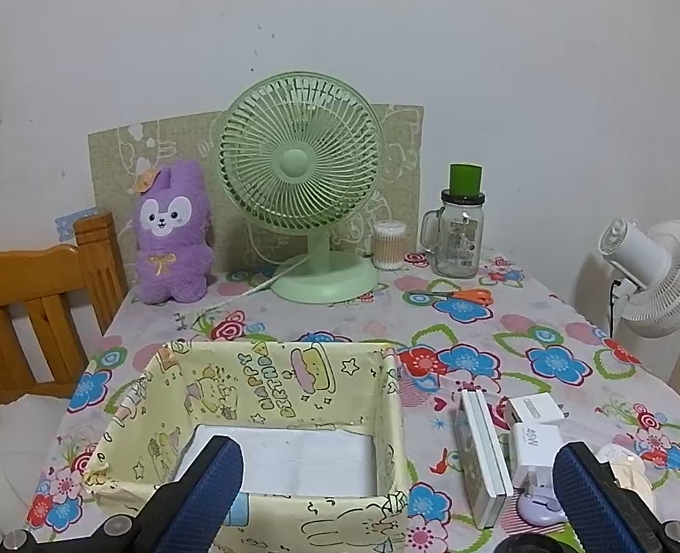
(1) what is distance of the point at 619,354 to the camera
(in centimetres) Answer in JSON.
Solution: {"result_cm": 44.7}
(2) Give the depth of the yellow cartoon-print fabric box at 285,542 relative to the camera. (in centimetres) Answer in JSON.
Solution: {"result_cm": 20.1}
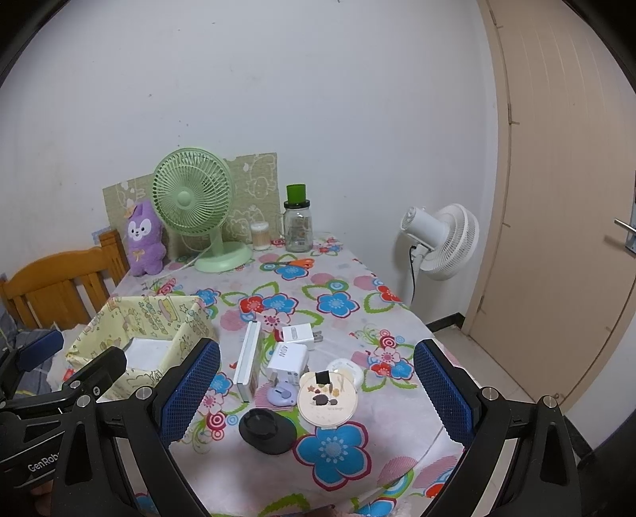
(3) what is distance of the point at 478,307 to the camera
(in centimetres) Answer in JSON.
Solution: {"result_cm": 118.7}
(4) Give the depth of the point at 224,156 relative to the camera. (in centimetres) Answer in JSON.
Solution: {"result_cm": 63.8}
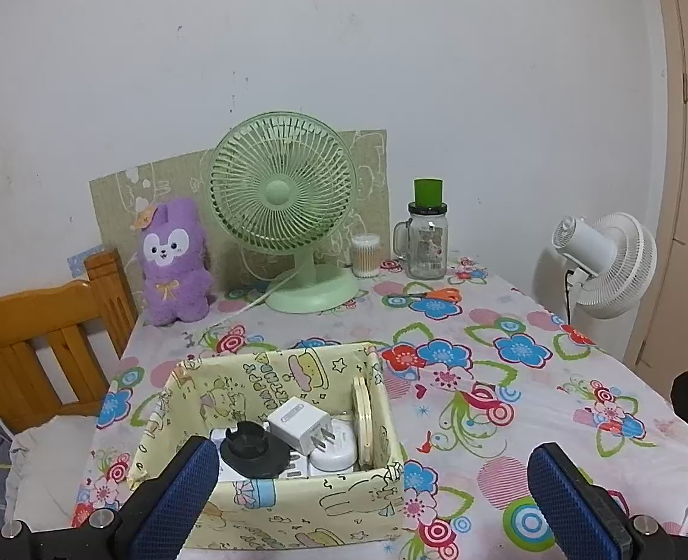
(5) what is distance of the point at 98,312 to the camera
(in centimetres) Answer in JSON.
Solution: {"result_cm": 63.5}
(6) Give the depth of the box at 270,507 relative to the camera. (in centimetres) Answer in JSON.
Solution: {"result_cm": 20.4}
